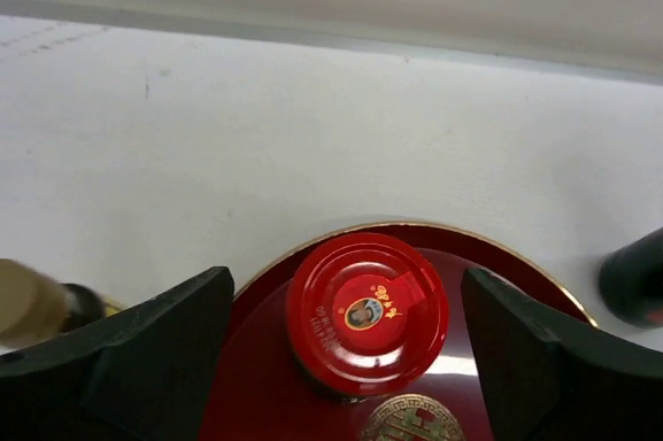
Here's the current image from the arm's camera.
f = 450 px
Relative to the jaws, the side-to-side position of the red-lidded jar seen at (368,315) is 0.8 cm right.
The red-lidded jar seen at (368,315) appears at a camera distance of 17.9 cm.
